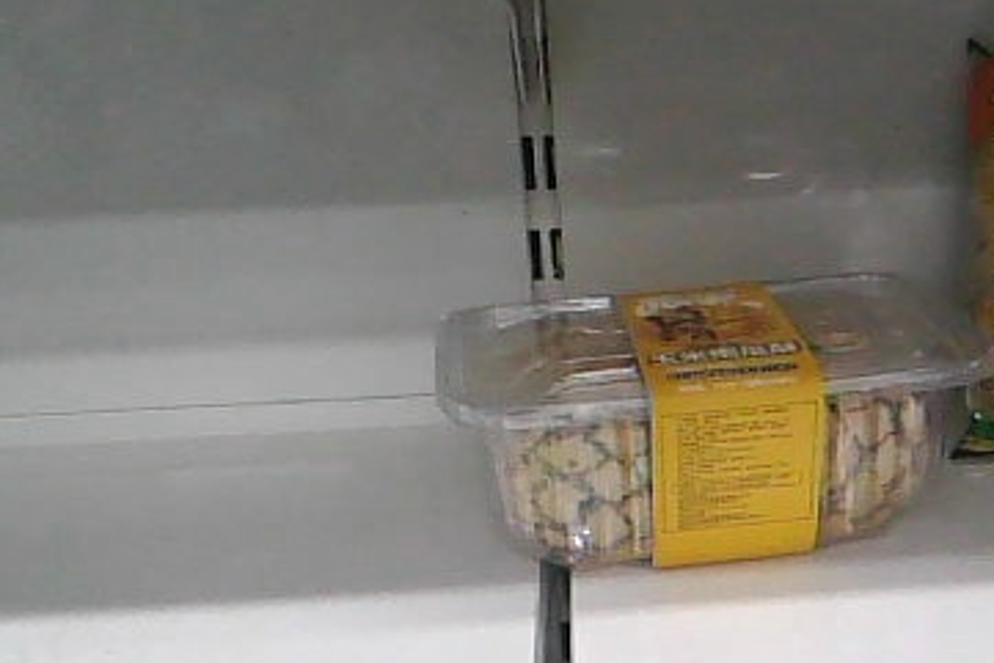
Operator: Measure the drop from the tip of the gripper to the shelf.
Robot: 206 millimeters
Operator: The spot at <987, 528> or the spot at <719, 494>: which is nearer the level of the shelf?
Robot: the spot at <987, 528>
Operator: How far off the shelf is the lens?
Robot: 286 millimeters
